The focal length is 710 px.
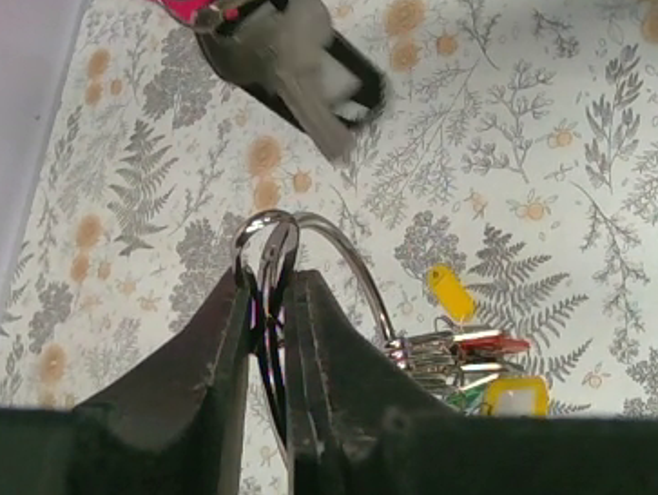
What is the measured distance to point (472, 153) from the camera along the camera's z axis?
0.56 meters

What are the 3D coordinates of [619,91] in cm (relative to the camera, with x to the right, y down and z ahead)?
(21.0, -11.4, 51.7)

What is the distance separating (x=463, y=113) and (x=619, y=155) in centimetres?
12.5

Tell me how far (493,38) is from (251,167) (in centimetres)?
24.9

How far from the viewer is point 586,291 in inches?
19.66

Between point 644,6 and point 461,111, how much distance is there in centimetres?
15.2

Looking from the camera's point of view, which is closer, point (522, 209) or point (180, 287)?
point (522, 209)

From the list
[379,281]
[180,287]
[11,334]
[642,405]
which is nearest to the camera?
[642,405]

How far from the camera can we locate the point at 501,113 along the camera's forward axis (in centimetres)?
55.7

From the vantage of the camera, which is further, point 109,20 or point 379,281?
point 109,20

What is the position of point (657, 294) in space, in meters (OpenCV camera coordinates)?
(0.214, 0.030, 0.477)

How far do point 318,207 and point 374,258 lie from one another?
0.246ft

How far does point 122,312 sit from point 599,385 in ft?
1.48

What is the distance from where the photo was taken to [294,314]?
112 millimetres

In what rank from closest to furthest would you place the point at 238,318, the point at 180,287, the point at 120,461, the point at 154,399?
1. the point at 120,461
2. the point at 154,399
3. the point at 238,318
4. the point at 180,287

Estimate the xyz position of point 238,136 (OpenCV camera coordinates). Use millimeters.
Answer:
(-90, -110, 688)

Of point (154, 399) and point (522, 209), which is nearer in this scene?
point (154, 399)

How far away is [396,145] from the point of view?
0.60 m

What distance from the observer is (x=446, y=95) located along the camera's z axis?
0.58 metres

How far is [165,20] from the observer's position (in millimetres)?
782

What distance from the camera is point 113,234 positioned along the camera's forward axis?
2.446 ft

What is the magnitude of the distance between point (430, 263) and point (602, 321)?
131 mm

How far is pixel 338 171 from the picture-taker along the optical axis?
24.44 inches
